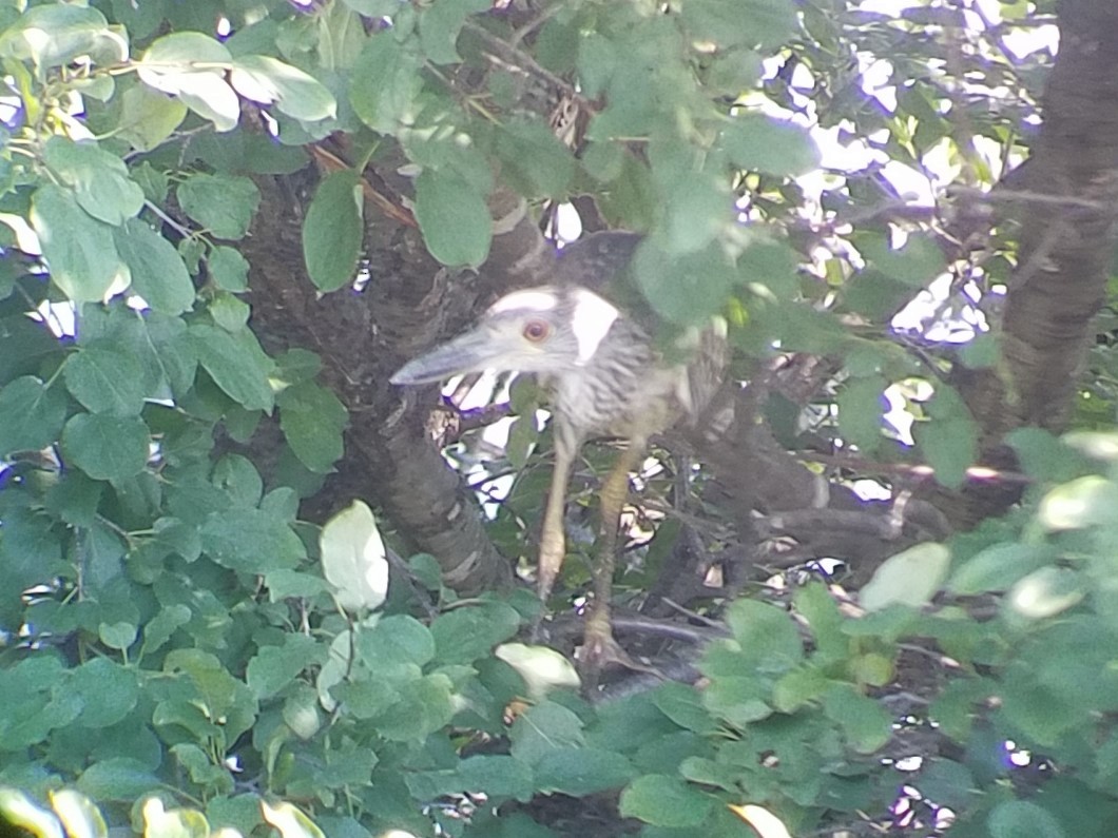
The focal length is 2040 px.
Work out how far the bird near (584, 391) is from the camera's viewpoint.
1.43 meters
